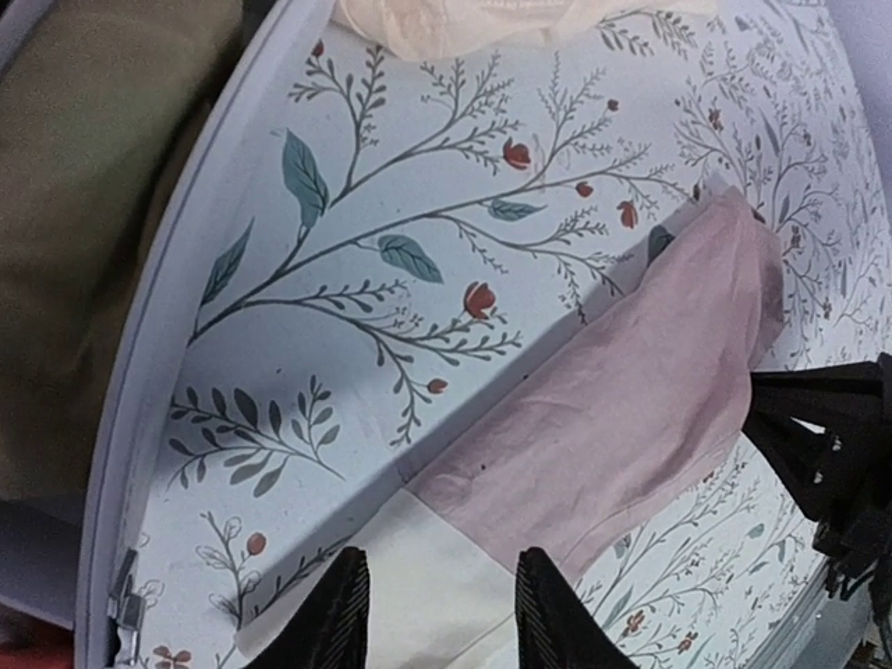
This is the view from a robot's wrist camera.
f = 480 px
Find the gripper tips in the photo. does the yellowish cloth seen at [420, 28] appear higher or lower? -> higher
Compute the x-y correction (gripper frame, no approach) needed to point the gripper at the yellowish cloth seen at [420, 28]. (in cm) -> 0.7 left, 11.5 up
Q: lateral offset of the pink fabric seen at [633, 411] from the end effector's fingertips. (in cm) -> 7.2 right
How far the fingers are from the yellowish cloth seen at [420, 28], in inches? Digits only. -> 5.7
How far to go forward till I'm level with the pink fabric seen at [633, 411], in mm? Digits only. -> 77
